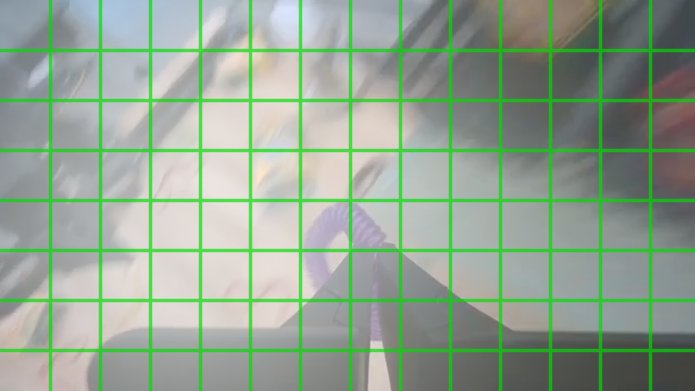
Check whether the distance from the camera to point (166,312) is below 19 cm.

no

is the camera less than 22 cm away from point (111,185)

no

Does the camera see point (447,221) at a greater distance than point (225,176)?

no

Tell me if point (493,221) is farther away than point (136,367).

yes

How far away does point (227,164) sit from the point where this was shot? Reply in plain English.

From the look of it, point (227,164) is 54.1 cm from the camera.

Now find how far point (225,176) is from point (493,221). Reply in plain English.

The straight-line distance between point (493,221) and point (225,176) is 42.7 cm.

